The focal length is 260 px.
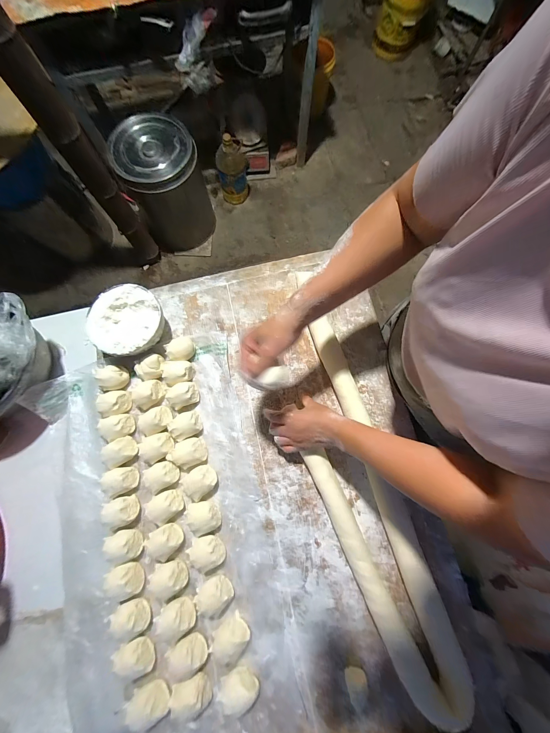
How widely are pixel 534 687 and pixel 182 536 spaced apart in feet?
2.597

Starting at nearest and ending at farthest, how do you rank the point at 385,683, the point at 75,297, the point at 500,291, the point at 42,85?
the point at 500,291, the point at 385,683, the point at 42,85, the point at 75,297

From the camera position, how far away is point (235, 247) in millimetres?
1623

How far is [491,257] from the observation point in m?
0.205

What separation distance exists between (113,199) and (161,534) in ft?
4.290

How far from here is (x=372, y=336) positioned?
554 millimetres

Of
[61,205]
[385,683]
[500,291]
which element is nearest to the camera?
[500,291]

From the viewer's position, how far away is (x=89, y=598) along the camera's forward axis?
46.7 cm

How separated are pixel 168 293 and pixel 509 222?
1.895 ft

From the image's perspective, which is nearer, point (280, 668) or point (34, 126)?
point (280, 668)

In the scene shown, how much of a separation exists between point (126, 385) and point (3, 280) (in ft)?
6.888

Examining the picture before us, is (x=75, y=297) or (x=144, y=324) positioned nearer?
(x=144, y=324)

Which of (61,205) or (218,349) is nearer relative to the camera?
(218,349)

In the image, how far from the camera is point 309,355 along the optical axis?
1.801 ft

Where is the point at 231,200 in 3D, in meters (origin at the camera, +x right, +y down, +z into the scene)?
(-0.269, -1.019, 1.587)

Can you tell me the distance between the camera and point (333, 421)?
0.419 meters

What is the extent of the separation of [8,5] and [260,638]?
1868 millimetres

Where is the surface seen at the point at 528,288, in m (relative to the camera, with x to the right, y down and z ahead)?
(0.189, -0.058, 0.193)

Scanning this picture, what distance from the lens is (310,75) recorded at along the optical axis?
1.207 metres

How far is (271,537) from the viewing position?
48.1 cm

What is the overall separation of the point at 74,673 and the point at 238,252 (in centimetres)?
172.2

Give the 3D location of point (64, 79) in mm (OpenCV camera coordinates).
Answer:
(-840, -1147, 1034)

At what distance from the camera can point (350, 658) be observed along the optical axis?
441mm
